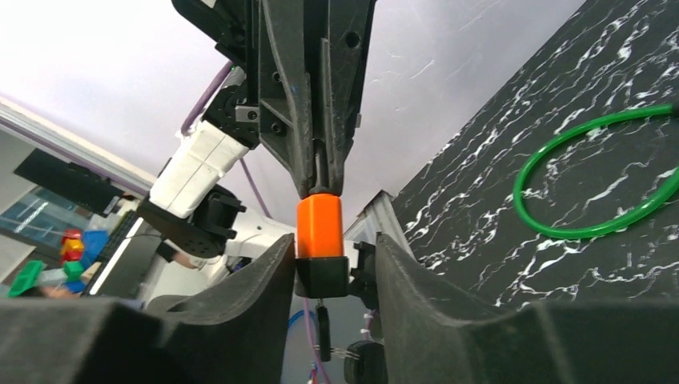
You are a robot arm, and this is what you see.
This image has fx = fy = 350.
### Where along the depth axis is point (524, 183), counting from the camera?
55.0 cm

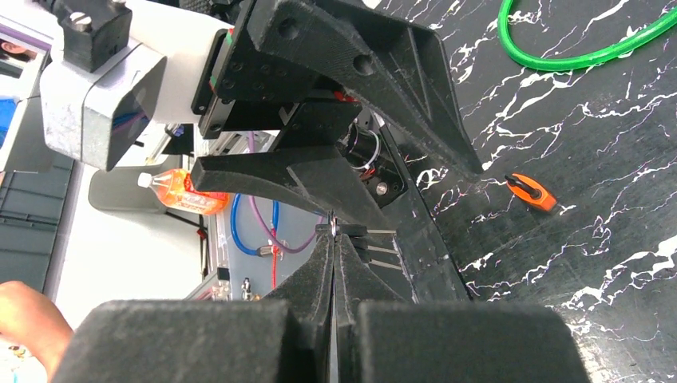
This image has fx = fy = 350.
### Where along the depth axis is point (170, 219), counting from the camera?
257.6 cm

